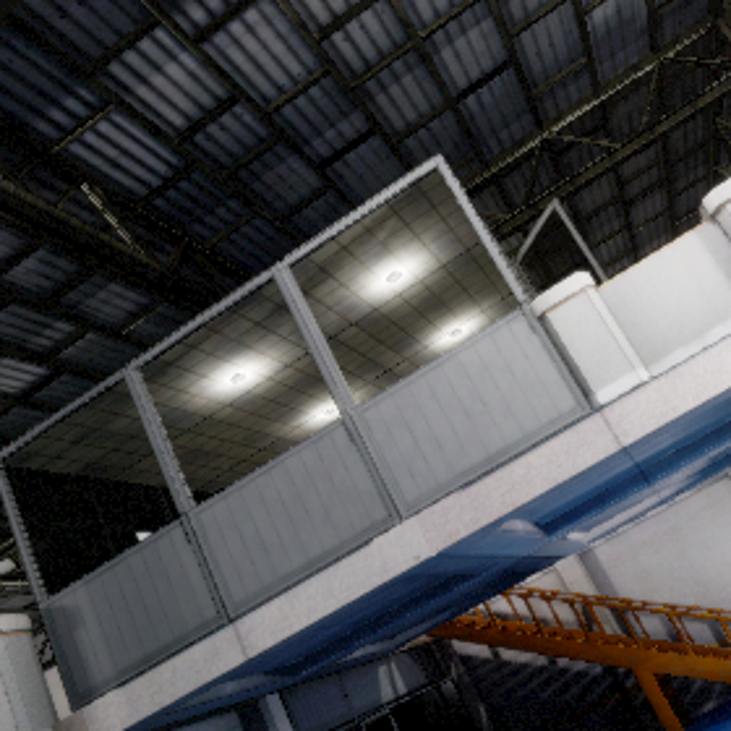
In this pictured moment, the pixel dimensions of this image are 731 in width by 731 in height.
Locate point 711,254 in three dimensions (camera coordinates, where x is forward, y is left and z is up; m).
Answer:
(7.21, -3.04, 0.96)

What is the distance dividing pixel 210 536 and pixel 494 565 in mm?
3884

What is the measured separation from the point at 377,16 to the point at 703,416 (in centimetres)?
553

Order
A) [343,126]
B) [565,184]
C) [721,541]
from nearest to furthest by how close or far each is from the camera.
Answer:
[343,126] < [565,184] < [721,541]

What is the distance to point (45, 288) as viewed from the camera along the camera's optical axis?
10.8m

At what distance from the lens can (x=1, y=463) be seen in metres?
9.58

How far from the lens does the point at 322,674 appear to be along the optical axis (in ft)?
42.3

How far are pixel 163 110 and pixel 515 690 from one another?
570 inches

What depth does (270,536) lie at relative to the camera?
8.10 meters

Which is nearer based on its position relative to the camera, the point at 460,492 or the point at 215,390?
the point at 460,492

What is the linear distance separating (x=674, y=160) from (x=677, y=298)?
933 cm

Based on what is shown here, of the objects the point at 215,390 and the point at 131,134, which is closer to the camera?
the point at 131,134

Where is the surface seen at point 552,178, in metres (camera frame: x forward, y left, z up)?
(14.02, -3.16, 3.10)

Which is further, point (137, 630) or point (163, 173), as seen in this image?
point (163, 173)

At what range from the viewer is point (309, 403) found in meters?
12.2

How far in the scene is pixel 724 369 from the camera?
22.3 ft

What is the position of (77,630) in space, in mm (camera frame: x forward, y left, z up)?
(8704, 2963, -2760)

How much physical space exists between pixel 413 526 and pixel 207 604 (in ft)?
7.46

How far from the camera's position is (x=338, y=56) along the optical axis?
9.48m

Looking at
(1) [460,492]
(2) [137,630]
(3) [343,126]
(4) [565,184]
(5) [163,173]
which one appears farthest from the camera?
(4) [565,184]

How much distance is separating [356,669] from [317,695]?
1.80 metres

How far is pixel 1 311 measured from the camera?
10787mm

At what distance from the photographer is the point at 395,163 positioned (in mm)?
11690
